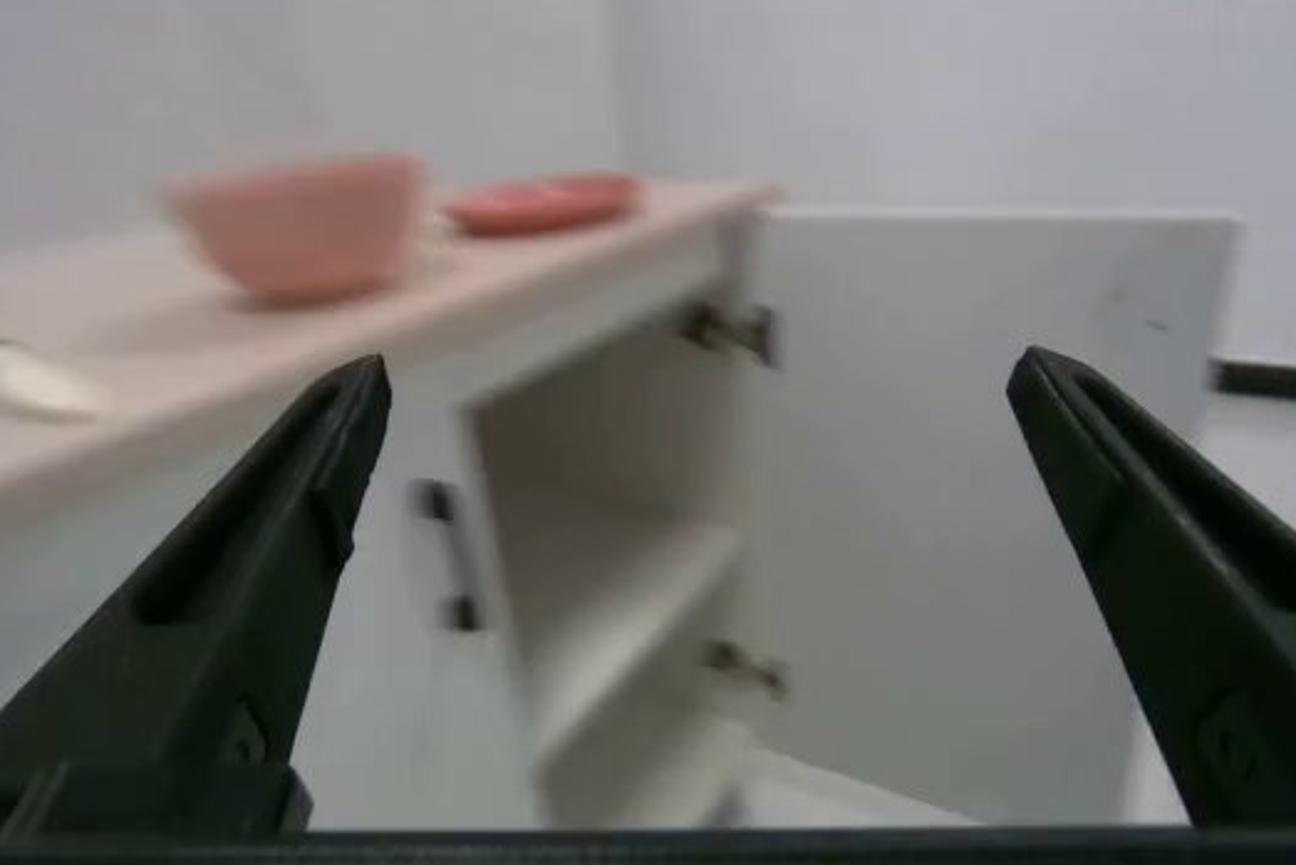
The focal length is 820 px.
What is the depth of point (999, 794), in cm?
87.7
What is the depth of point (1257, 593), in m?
0.082
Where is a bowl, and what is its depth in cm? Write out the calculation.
Location: (301, 229)
Opposite edges: (198, 247), (414, 219)
Apparent size = √((414 - 198)² + (247 - 219)²) = 218 px
Real size ≈ 12.3 cm
Distance from the camera = focal length × real size / apparent size = 820 × 12.3 / 218 = 46.3 cm
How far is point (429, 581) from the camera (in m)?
0.512
